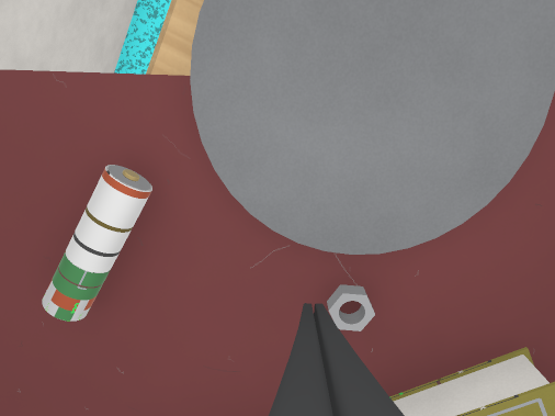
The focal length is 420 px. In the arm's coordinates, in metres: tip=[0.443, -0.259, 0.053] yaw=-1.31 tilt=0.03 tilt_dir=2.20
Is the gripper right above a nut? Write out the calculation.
Nut: at (354, 317)
Where the gripper would land: (308, 291)
Error right in the image ≈ 0.015 m
Error up in the image ≈ -0.007 m
Image right, in the arm's axes = (cos(yaw), sin(yaw)) = (cos(-1.31), sin(-1.31)) = (0.258, -0.966)
Image up, in the arm's axes = (-sin(yaw), cos(yaw)) = (0.966, 0.258)
Move = error right * image right + error up * image up = 0.015 * (0.258, -0.966) + (-0.007) * (0.966, 0.258) = (-0.003, -0.016) m
Goal = tip + move = (0.443, -0.259) + (-0.003, -0.016) = (0.440, -0.275) m
Length of the move = sqrt((-0.003)^2 + (-0.016)^2) = 0.016 m
Lined up (within 0.02 m)? 0.016 < 0.02, so yes
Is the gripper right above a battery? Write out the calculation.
Battery: at (97, 243)
Where the gripper would land: (308, 291)
Error right in the image ≈ -0.062 m
Error up in the image ≈ 0.022 m
Image right, in the arm's axes = (cos(yaw), sin(yaw)) = (cos(-1.31), sin(-1.31)) = (0.258, -0.966)
Image up, in the arm's axes = (-sin(yaw), cos(yaw)) = (0.966, 0.258)
Move = error right * image right + error up * image up = -0.062 * (0.258, -0.966) + 0.022 * (0.966, 0.258) = (0.005, 0.066) m
Goal = tip + move = (0.443, -0.259) + (0.005, 0.066) = (0.448, -0.193) m
Length of the move = sqrt(0.005^2 + 0.066^2) = 0.066 m
Lined up (within 0.02 m)? 0.066 >= 0.02, so no
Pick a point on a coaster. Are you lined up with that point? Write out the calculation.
Coaster: at (372, 99)
Where the gripper would land: (308, 291)
Error right in the image ≈ 0.015 m
Error up in the image ≈ 0.060 m
Image right, in the arm's axes = (cos(yaw), sin(yaw)) = (cos(-1.31), sin(-1.31)) = (0.258, -0.966)
Image up, in the arm's axes = (-sin(yaw), cos(yaw)) = (0.966, 0.258)
Move = error right * image right + error up * image up = 0.015 * (0.258, -0.966) + 0.060 * (0.966, 0.258) = (0.062, 0.001) m
Goal = tip + move = (0.443, -0.259) + (0.062, 0.001) = (0.505, -0.258) m
Length of the move = sqrt(0.062^2 + 0.001^2) = 0.062 m
Lined up (within 0.02 m)? 0.062 >= 0.02, so no
